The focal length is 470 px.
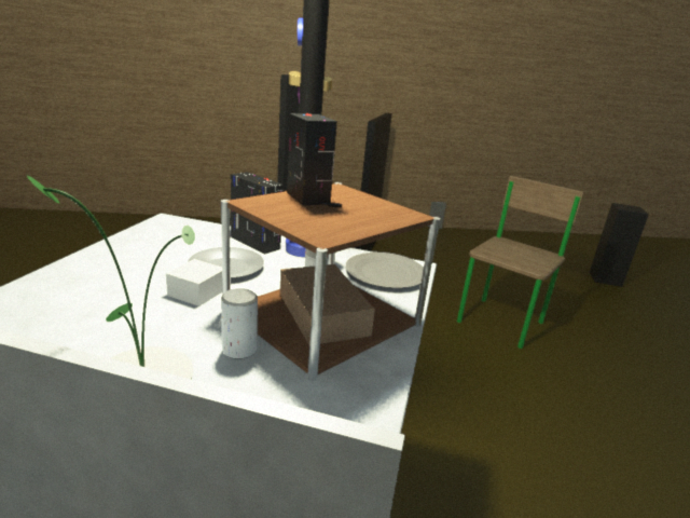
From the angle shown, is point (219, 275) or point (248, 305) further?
point (219, 275)

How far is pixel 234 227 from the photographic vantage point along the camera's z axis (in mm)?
1408

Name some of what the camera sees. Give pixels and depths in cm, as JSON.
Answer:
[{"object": "box", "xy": [311, 158], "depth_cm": 92.2}, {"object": "plate", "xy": [385, 269], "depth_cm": 131.3}]

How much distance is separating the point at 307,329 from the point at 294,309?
0.289 feet

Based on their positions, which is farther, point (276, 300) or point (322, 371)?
point (276, 300)

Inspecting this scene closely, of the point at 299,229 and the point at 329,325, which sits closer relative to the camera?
the point at 299,229

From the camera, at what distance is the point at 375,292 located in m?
1.18

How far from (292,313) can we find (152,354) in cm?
37.4

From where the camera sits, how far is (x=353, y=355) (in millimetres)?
922

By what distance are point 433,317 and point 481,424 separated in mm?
901

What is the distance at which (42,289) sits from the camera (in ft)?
3.46

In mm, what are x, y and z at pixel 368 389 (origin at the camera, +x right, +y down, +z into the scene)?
(42, 234, 839)

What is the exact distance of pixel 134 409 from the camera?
49.6 centimetres

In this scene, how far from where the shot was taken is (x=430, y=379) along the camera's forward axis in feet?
7.57

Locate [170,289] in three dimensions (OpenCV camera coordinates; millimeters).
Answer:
(-398, 70, 1066)

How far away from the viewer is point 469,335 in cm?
271.9

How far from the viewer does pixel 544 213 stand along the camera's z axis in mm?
2737

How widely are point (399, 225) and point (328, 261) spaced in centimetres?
40.1
